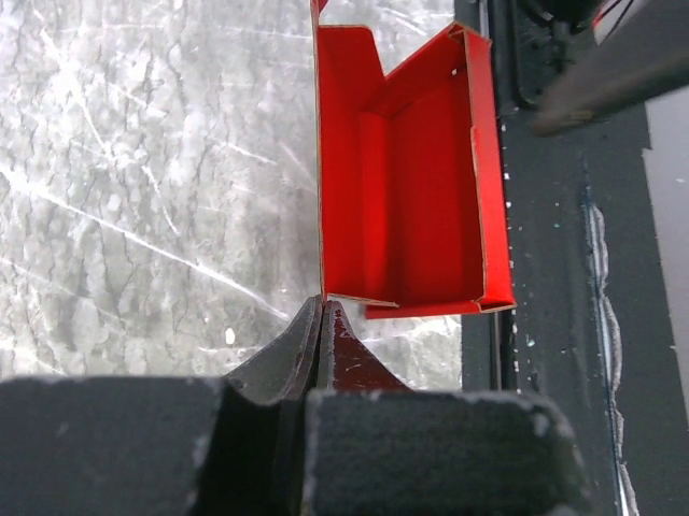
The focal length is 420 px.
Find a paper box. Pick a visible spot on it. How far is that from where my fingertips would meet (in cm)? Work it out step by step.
Where the fingertips would meet: pixel (326, 310), depth ≈ 14.9 cm
Paper box: pixel (415, 228), depth ≈ 22.6 cm
Ahead = object depth − fingertip depth = 22.6 − 14.9 = 7.7 cm
Right of the fingertips ≈ 4.4 cm
Down from the fingertips ≈ -3.5 cm
Distance = √(ahead² + right² + down²) = √(7.7² + 4.4² + (-3.5)²) = 9.5 cm
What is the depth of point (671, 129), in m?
0.32
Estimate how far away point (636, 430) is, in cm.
25.4
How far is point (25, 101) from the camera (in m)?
0.24
